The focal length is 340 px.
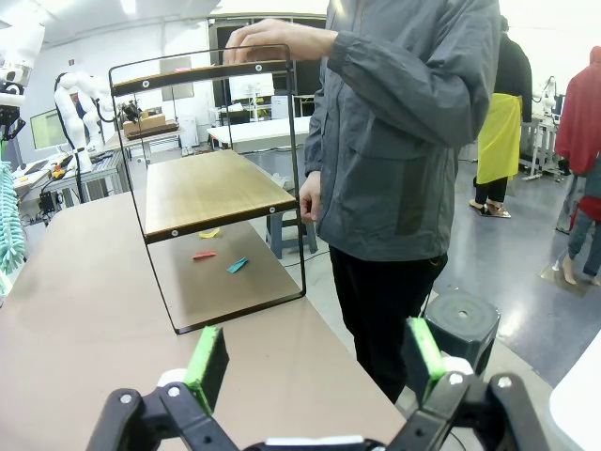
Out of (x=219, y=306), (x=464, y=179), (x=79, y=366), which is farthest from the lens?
(x=464, y=179)

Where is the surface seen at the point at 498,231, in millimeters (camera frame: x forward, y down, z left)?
(2385, -22, -1567)

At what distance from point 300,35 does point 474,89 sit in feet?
0.831

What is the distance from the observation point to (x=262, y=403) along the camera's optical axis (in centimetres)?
34.7

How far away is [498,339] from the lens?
1.394m

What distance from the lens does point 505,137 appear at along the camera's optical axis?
2.339 m

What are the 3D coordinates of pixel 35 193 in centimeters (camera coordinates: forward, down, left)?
(187.6, -29.6, 191.1)

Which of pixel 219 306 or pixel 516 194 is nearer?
pixel 219 306

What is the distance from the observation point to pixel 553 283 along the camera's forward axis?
1709mm

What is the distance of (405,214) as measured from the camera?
59.7cm

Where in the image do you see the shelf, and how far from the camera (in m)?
(202, 193), 0.498 m

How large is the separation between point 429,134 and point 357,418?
382 mm

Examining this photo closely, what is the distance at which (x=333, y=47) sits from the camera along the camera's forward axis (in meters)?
0.406

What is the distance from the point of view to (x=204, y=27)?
527.7 centimetres

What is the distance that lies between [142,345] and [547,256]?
2521mm

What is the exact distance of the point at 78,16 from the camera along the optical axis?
3433mm

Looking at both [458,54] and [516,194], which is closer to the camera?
[458,54]

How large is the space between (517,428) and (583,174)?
2084mm
